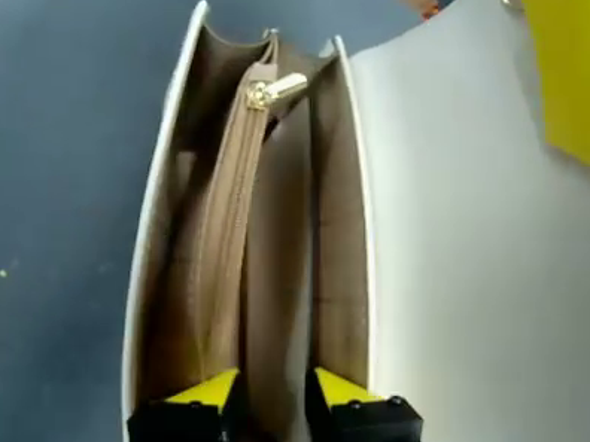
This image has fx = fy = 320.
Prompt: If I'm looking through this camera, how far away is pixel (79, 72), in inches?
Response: 6.7in

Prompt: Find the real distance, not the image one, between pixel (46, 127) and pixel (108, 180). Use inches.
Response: 2.4in

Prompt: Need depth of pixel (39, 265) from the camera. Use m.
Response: 0.138m

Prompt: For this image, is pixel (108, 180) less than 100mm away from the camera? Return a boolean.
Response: false

